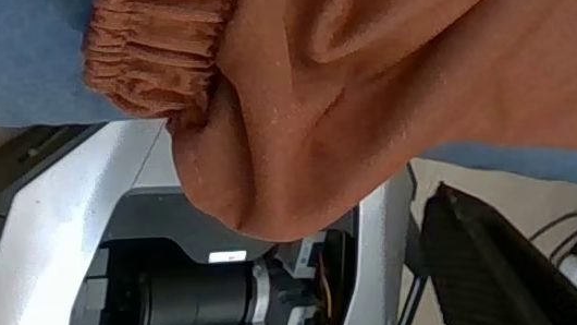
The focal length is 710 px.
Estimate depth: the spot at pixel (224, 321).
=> Looks like 734 mm.
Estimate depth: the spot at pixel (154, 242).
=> Looks like 677 mm.
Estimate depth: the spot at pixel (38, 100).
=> Looks like 239 mm.
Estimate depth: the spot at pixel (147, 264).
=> Looks like 686 mm.
